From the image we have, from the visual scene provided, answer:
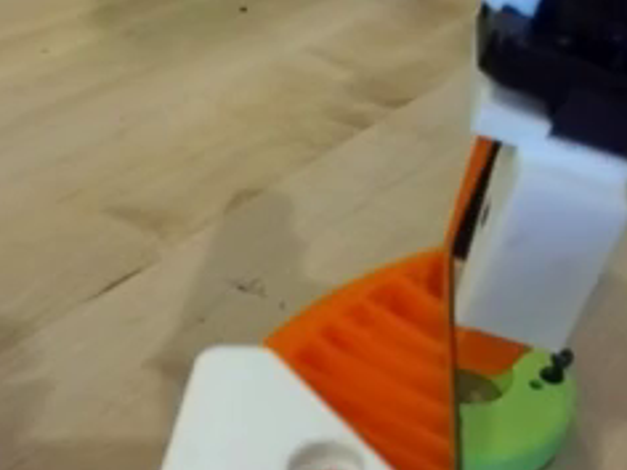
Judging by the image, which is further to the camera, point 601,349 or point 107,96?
point 107,96

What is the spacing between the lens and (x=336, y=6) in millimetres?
704

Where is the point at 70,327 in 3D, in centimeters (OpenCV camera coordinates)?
(-9.9, 3.8, 41.9)

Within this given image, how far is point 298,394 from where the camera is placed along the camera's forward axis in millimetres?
119

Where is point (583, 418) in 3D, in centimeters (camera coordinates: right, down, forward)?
(11.0, 7.5, 38.4)

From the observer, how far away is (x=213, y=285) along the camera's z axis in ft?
1.455

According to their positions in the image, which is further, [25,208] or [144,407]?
[25,208]

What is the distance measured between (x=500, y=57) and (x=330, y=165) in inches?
11.33

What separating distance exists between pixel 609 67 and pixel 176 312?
0.792 ft

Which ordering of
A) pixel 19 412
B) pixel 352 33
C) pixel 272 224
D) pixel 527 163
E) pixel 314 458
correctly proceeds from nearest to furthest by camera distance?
pixel 314 458
pixel 527 163
pixel 19 412
pixel 272 224
pixel 352 33

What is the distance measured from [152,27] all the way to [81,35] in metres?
0.046

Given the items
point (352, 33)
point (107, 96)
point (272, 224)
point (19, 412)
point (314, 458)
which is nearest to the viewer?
point (314, 458)

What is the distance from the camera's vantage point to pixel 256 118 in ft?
1.860

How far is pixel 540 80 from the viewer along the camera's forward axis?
24.5cm

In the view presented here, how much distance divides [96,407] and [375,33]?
14.74 inches

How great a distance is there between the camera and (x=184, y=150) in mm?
536

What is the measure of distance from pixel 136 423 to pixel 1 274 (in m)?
0.110

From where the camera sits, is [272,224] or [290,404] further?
[272,224]

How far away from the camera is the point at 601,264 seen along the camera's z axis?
262 mm

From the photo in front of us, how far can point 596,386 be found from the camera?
1.307 ft

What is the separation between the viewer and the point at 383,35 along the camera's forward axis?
2.189 feet

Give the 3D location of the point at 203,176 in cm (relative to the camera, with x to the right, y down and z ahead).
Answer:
(-5.6, -3.0, 51.5)

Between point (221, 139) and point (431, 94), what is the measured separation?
0.464 ft
